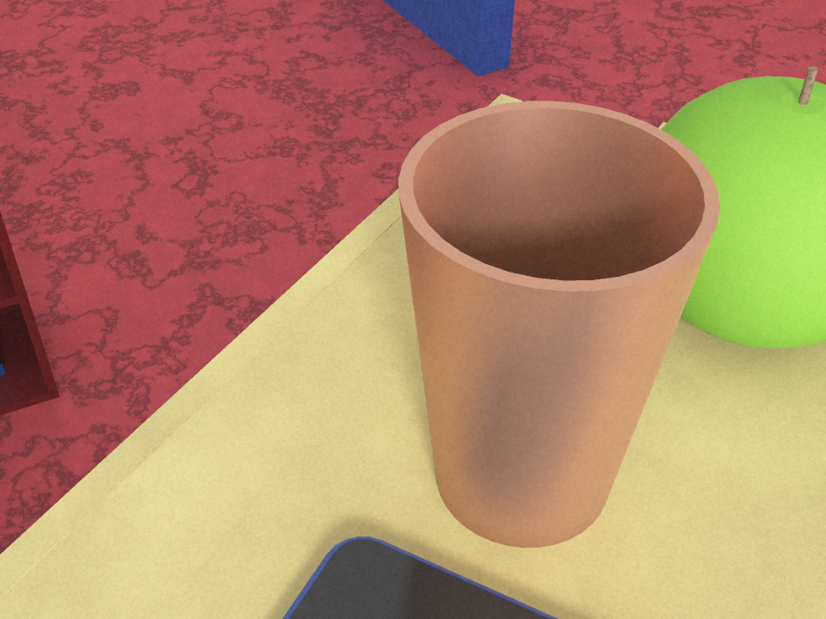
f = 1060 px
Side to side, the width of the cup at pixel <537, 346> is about 2.3 inches.
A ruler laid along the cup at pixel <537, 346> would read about 4.1 inches.
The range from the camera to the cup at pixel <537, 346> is 8.1 inches.
